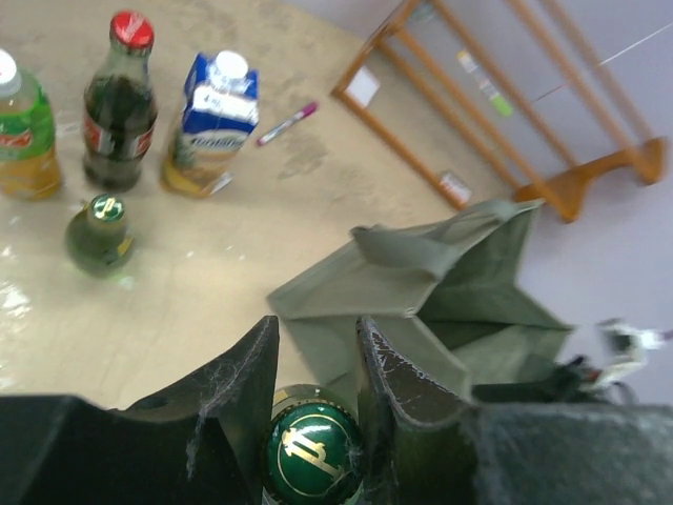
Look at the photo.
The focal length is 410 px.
Q: How far back is the point at 413,32 relative to the point at 323,356, as seen by the camera?
A: 10.9cm
Q: ok so the point at 54,389 and the yellow-green bottle at 23,132, which one is further away from the camera in this shot
A: the point at 54,389
Q: What's nearer the camera in this picture, the point at 436,303 or the small green bottle at 100,234?
A: the small green bottle at 100,234
